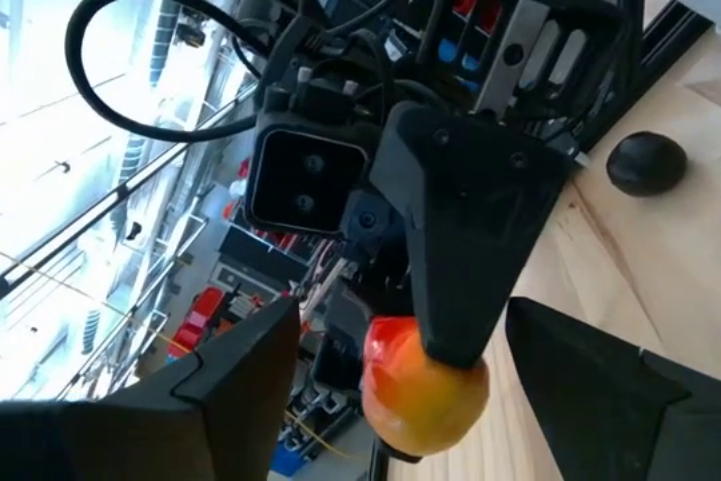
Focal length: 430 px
Is the fingertip distance to the black ball shorter than 30 inches? Return a boolean. -> True
